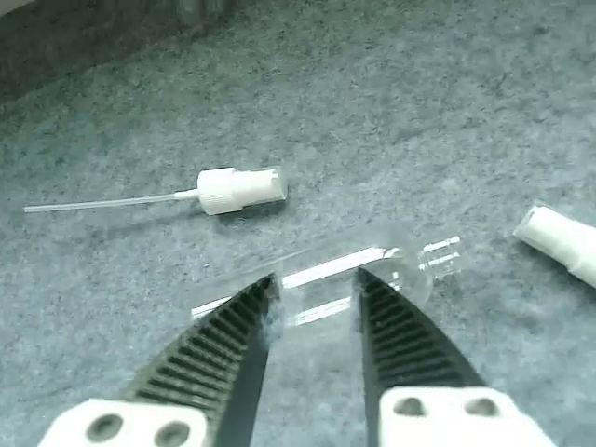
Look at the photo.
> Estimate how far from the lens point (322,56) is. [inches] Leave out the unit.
9.6
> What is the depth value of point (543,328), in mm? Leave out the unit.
169
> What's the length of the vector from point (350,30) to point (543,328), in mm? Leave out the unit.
184
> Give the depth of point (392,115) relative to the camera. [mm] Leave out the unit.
219
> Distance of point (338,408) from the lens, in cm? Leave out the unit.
17.9
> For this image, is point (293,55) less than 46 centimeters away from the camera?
yes
